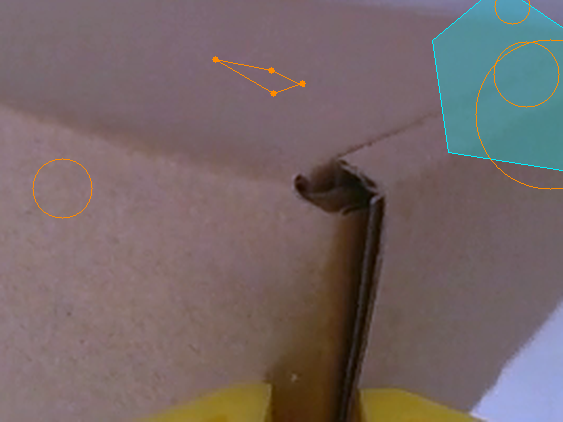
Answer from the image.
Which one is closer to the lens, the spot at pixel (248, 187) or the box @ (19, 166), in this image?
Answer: the spot at pixel (248, 187)
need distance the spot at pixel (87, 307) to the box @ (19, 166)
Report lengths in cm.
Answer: 2.0cm
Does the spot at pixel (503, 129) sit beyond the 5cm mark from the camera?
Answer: yes
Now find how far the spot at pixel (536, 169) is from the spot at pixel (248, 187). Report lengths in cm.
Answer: 6.0cm
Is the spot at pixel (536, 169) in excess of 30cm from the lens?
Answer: no
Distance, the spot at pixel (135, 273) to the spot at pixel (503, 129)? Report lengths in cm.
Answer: 5.1cm
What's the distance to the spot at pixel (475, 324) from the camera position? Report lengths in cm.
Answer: 12.7cm
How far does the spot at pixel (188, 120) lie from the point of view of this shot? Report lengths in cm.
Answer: 10.4cm
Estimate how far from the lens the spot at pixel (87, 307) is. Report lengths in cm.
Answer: 10.9cm
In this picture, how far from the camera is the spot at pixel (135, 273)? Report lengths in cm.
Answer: 10.2cm
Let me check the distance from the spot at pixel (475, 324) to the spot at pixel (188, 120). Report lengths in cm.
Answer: 5.5cm
